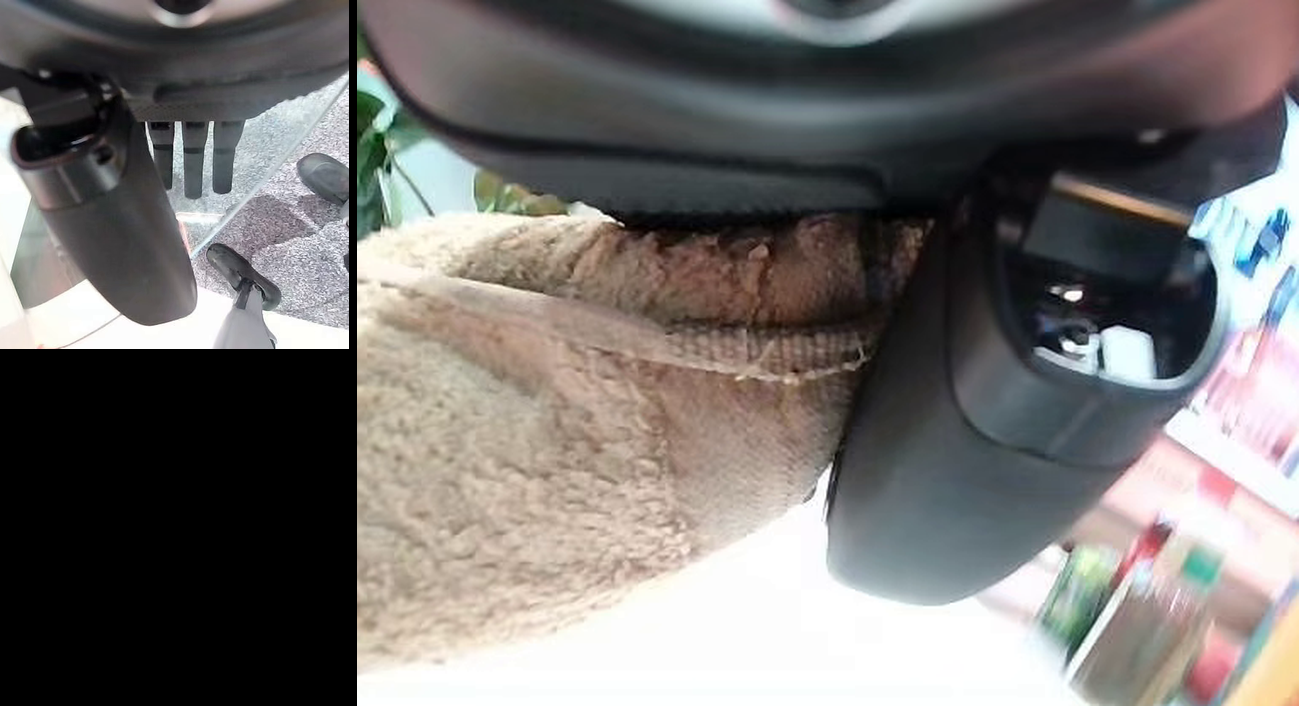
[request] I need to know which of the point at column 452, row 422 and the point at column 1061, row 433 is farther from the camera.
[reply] point at column 452, row 422
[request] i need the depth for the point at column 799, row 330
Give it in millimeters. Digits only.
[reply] 82
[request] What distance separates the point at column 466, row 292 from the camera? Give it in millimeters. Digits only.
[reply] 81
